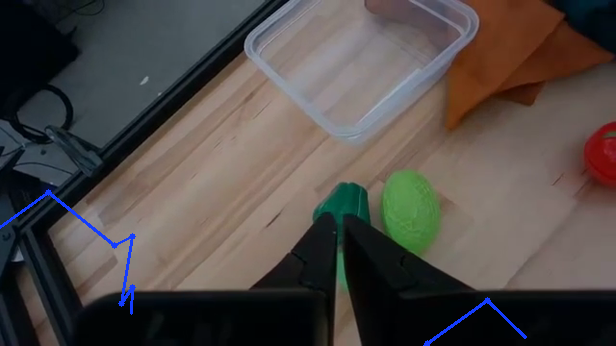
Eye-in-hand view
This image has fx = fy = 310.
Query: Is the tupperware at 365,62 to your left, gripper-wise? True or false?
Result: false
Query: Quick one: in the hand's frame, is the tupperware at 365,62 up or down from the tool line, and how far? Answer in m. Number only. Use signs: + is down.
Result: -0.056
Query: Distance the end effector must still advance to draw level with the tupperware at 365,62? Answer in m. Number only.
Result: 0.284
